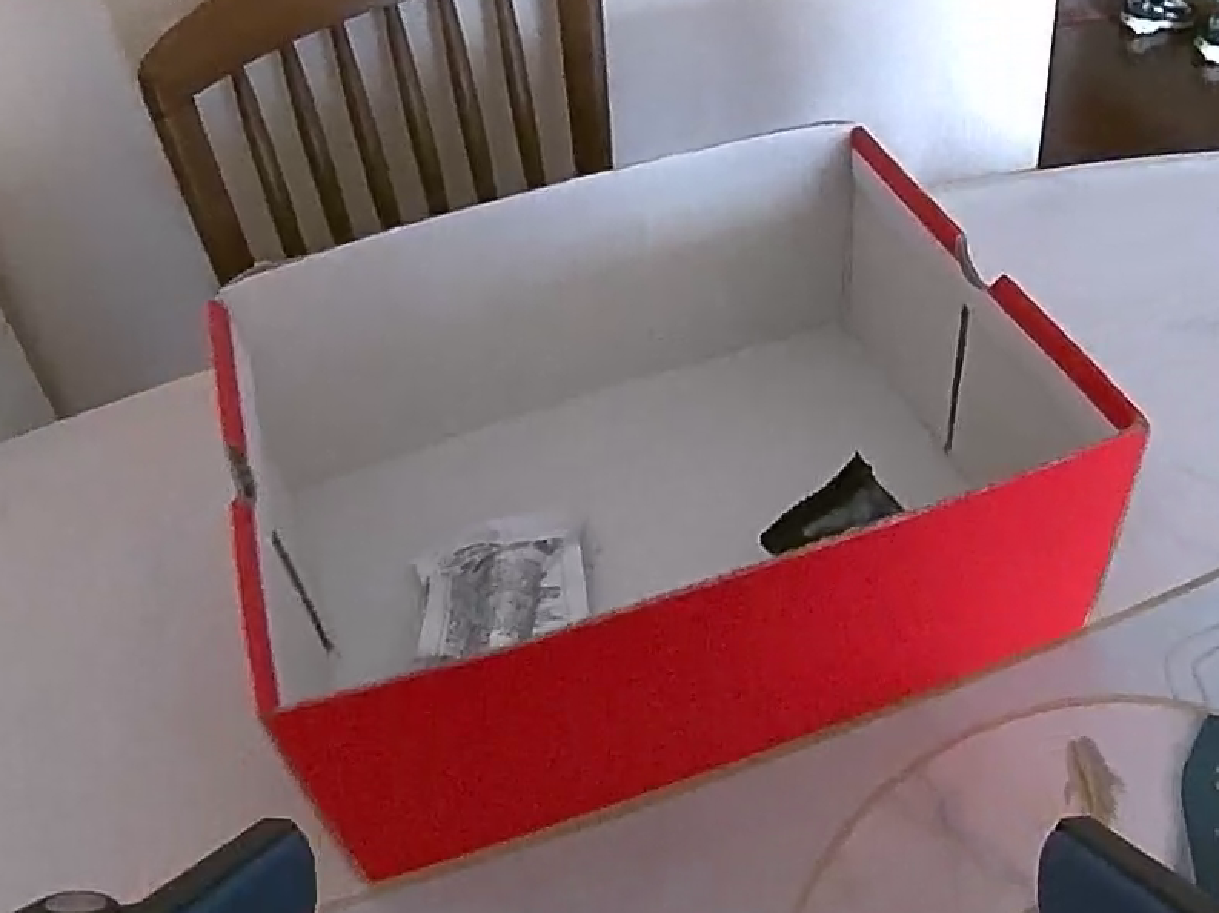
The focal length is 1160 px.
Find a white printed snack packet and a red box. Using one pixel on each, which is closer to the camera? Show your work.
White printed snack packet: pixel (506, 581), depth ≈ 42.2 cm
Red box: pixel (652, 352), depth ≈ 51.1 cm
Depths: 42.2 < 51.1
Answer: white printed snack packet
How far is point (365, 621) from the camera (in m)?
0.44
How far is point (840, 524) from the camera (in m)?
0.41
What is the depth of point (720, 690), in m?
0.35
